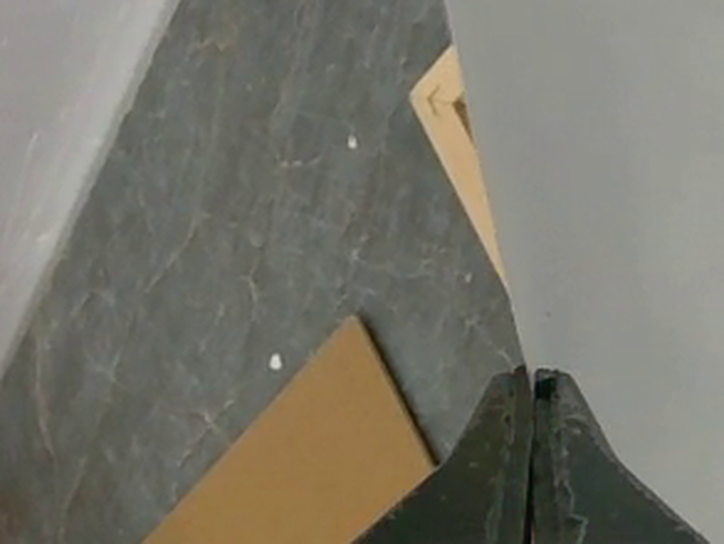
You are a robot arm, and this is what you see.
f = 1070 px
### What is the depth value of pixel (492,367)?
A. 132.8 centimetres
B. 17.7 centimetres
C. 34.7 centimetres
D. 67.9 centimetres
C. 34.7 centimetres

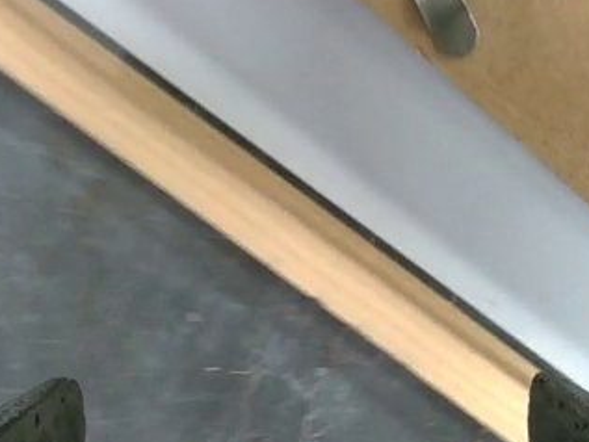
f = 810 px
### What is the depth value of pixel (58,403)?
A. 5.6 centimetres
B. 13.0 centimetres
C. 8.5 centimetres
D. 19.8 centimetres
B. 13.0 centimetres

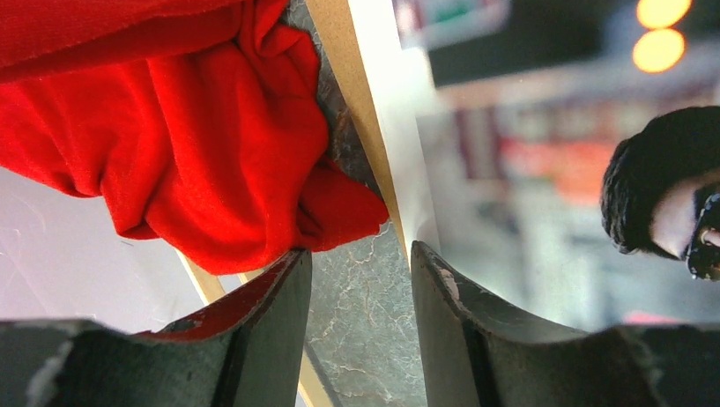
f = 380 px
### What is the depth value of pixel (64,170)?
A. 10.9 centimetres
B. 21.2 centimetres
B. 21.2 centimetres

